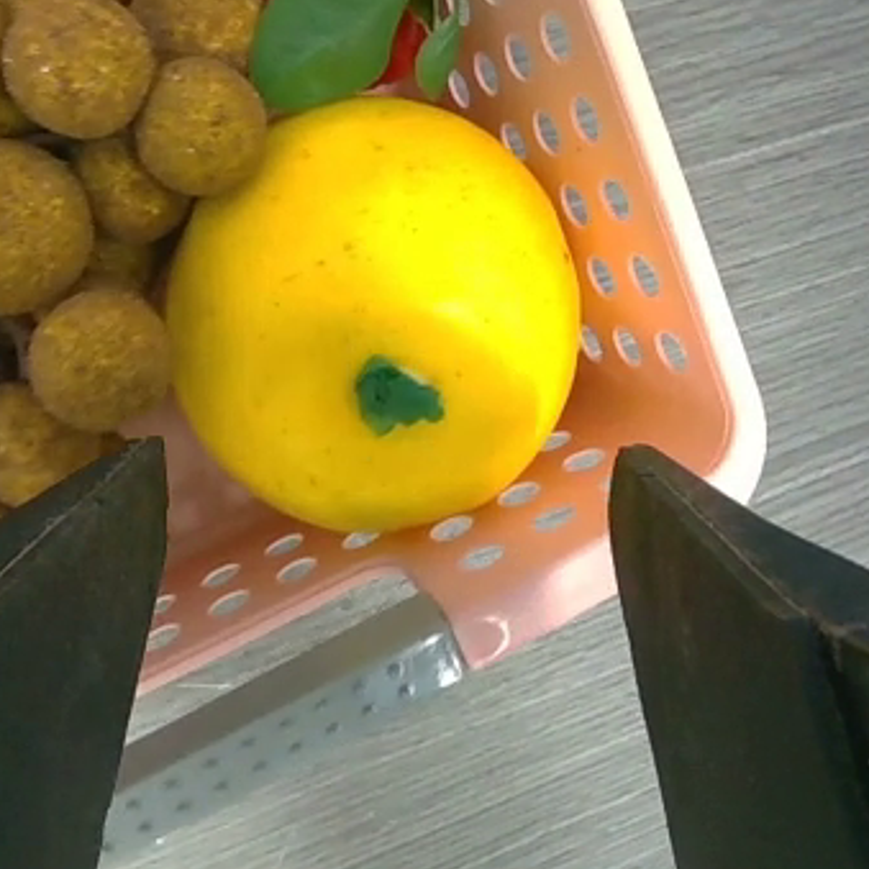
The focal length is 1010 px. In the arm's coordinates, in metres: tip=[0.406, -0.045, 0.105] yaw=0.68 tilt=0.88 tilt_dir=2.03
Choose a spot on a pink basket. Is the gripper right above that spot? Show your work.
Pink basket: at (552, 75)
Going straight down, the gripper lands at: (359, 451)
Error right in the picture ≈ 0.035 m
Error up in the picture ≈ 0.063 m
Picture right, in the arm's axes = (cos(yaw), sin(yaw)) = (cos(0.68), sin(0.68)) = (0.778, 0.629)
Picture up, in the arm's axes = (-sin(yaw), cos(yaw)) = (-0.629, 0.778)
Move = error right × picture right + error up × picture up = 0.035 × (0.778, 0.629) + 0.063 × (-0.629, 0.778) = (-0.012, 0.071) m
Target = tip + move = (0.406, -0.045) + (-0.012, 0.071) = (0.394, 0.026) m
Distance to move = √((-0.012)² + 0.071²) = 0.072 m
Lined up (within 0.02 m)? 0.072 ≥ 0.02, so no
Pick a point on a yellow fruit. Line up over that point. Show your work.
Yellow fruit: at (375, 347)
Going straight down, the gripper lands at: (359, 451)
Error right in the picture ≈ 0.002 m
Error up in the picture ≈ 0.017 m
Picture right, in the arm's axes = (cos(yaw), sin(yaw)) = (cos(0.68), sin(0.68)) = (0.778, 0.629)
Picture up, in the arm's axes = (-sin(yaw), cos(yaw)) = (-0.629, 0.778)
Move = error right × picture right + error up × picture up = 0.002 × (0.778, 0.629) + 0.017 × (-0.629, 0.778) = (-0.009, 0.014) m
Target = tip + move = (0.406, -0.045) + (-0.009, 0.014) = (0.397, -0.031) m
Distance to move = √((-0.009)² + 0.014²) = 0.017 m
Lined up already (within 0.02 m)? 0.017 < 0.02, so yes
